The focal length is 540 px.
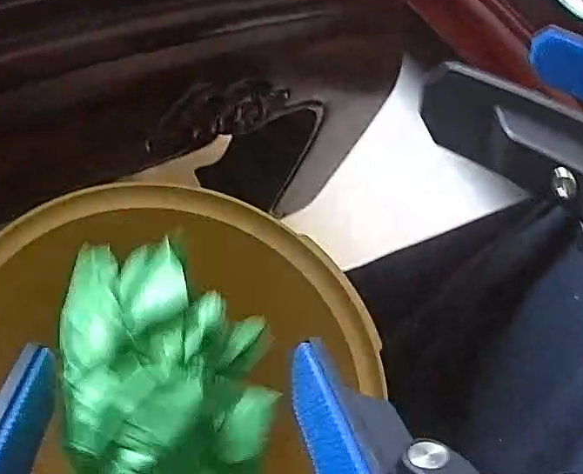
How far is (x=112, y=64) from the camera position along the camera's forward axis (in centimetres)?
27.8

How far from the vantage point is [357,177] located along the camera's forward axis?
76.5 centimetres

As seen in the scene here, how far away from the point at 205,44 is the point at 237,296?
20.3 cm

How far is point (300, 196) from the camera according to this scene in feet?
2.046

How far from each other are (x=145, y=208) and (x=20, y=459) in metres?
0.274

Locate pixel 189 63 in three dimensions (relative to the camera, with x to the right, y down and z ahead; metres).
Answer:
(-0.062, -0.110, 0.320)

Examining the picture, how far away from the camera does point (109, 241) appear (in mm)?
355

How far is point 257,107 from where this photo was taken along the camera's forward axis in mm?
400

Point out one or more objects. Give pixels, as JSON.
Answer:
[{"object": "crumpled green wad", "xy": [165, 397]}]

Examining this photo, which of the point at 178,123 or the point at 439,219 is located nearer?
the point at 178,123

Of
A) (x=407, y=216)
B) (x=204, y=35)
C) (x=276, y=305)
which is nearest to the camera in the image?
(x=204, y=35)

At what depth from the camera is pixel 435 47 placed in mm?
851

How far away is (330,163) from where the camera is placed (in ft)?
1.913

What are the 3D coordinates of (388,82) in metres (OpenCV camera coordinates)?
(0.099, -0.148, 0.502)

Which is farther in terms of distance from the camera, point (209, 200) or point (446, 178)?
point (446, 178)

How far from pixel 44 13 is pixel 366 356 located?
0.287m

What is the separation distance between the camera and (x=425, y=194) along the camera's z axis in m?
0.799

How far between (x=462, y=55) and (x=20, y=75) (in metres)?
0.713
